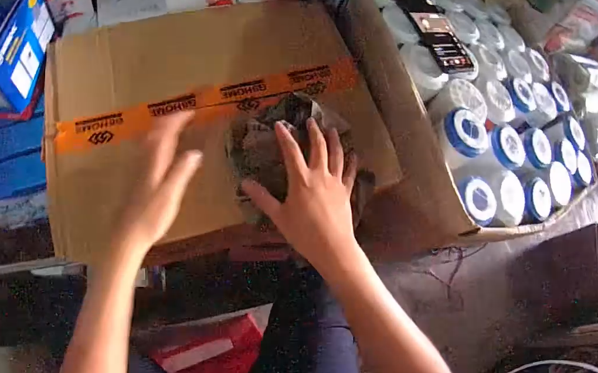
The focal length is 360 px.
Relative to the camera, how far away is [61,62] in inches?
15.66

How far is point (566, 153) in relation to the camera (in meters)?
0.49

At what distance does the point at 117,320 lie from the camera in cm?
27.9

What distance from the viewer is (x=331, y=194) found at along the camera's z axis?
34.8 cm

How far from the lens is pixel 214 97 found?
17.93 inches

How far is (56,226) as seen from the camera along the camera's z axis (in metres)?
0.33

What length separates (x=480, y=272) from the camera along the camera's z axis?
47.87 inches

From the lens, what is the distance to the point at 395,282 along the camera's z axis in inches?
44.20
